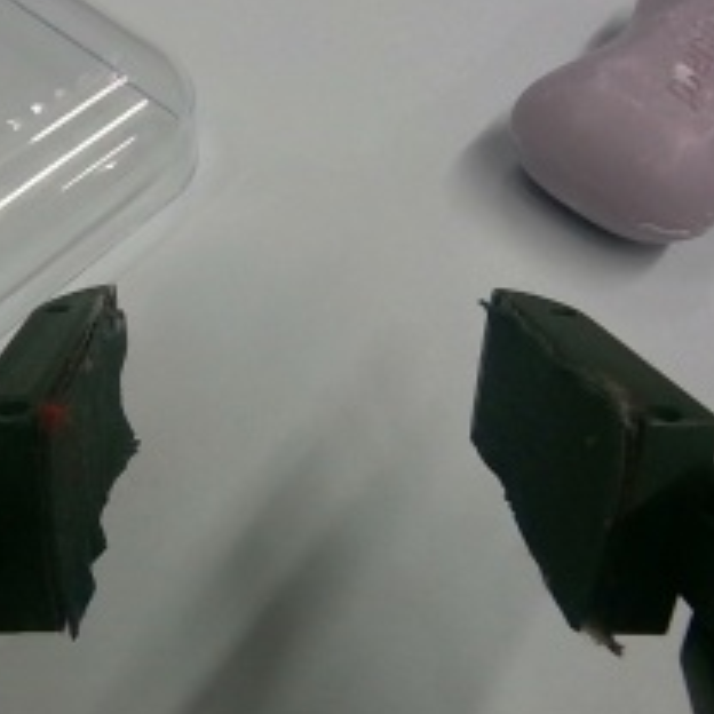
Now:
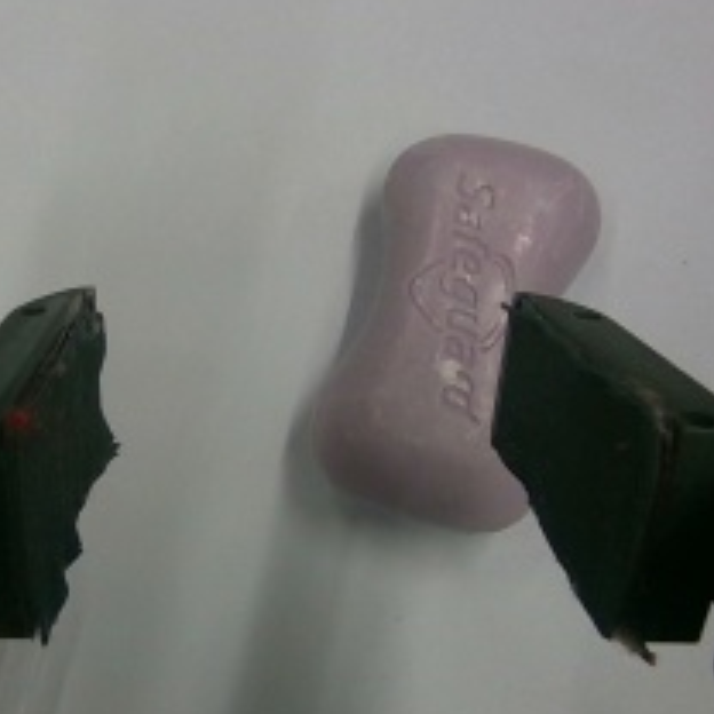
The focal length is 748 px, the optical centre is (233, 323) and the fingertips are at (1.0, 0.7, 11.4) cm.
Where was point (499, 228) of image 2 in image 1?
out of view
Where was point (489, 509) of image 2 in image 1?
[680, 208]
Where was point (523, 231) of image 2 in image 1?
out of view
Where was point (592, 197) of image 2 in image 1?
out of view
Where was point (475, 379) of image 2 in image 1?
[700, 83]
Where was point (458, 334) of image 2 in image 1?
[697, 53]
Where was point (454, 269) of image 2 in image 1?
[709, 16]
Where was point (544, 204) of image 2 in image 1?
out of view
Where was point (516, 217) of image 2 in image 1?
out of view
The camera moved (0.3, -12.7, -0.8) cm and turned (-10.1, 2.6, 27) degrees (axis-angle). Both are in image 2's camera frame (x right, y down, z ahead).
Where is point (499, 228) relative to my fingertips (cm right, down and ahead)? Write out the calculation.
In image 1: out of view, so can't triangulate
Estimated depth ≈ 16.5 cm
Right of the camera = (x - centre x) * depth / focal length = (499 - 233) * 16.5 / 748 = 5.9 cm
Down from the camera = (y - centre y) * depth / focal length = (228 - 323) * 16.5 / 748 = -2.1 cm
Offset = (right, down, depth) - fingertips = (5.9, -2.1, 16.5) - (1.0, 0.7, 11.4) = (4.9, -2.8, 5.1) cm
Between the fingers? no
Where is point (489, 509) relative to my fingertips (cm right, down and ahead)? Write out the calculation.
In image 1: (680, 208)
Lens distortion: small
Corrected for the turn = (680, 208) rotated by (10.1, -2.6, -27) degrees = (529, -118)
Shift in y = -118 - 509 = -627 px
Pixels from centre = -118 - 323 = -441 px
Depth = (focal length * move down - pixels from centre * move ahead) / shift = (748 * (-12.7) - (-441) * (-0.8)) / (-627) = (-9499.6 - 352.8) / (-627) = -9852.4 / (-627) = 15.7 cm
Right of the camera = (x - centre x) * depth / focal length = (489 - 233) * 15.7 / 748 = 5.4 cm
Down from the camera = (y - centre y) * depth / focal length = (509 - 323) * 15.7 / 748 = 3.9 cm
Offset = (right, down, depth) - fingertips = (5.4, 3.9, 15.7) - (1.0, 0.7, 11.4) = (4.4, 3.2, 4.3) cm
Between the fingers? no
